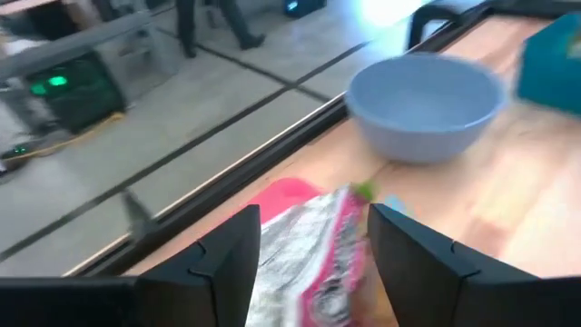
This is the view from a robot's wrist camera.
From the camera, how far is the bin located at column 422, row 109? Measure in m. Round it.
0.4 m.
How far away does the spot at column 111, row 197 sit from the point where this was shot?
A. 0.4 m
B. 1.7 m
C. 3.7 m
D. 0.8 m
B.
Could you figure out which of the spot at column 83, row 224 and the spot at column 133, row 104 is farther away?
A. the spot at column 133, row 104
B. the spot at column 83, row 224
A.
